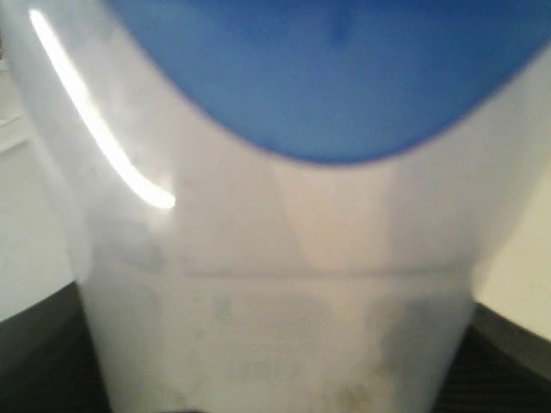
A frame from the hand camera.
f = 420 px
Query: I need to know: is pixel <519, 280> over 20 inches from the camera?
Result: no
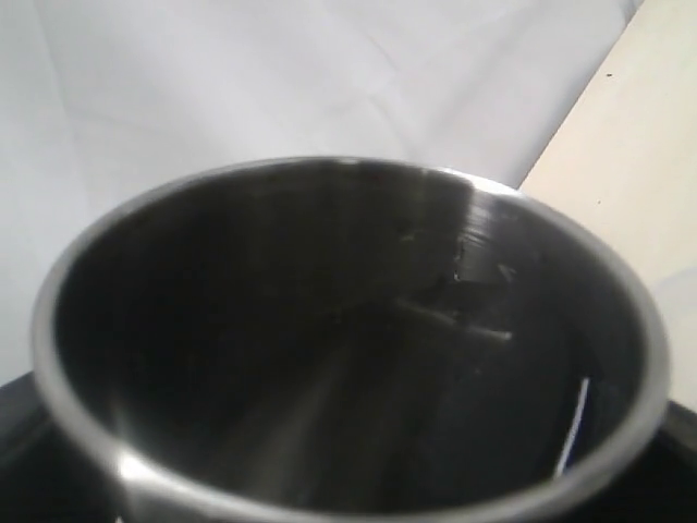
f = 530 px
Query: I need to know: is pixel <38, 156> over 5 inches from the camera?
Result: yes
